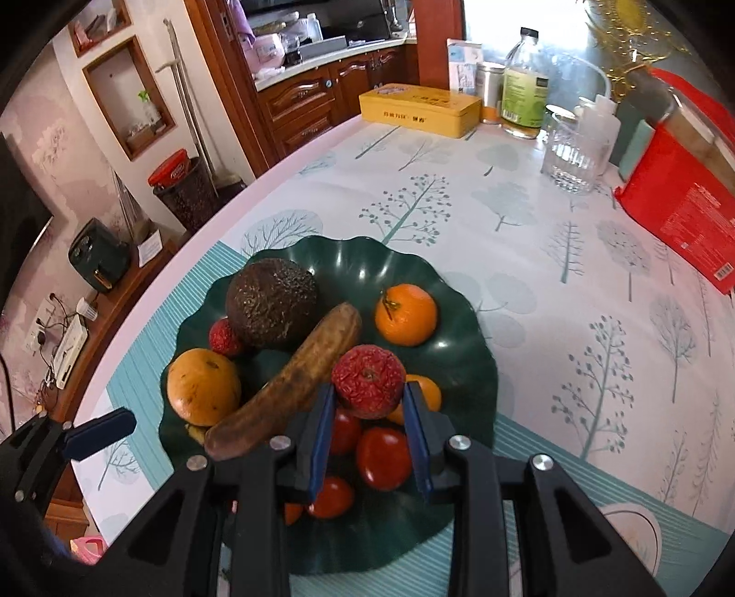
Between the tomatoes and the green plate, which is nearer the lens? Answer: tomatoes
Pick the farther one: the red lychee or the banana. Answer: banana
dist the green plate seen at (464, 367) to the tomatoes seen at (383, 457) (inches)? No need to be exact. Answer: 3
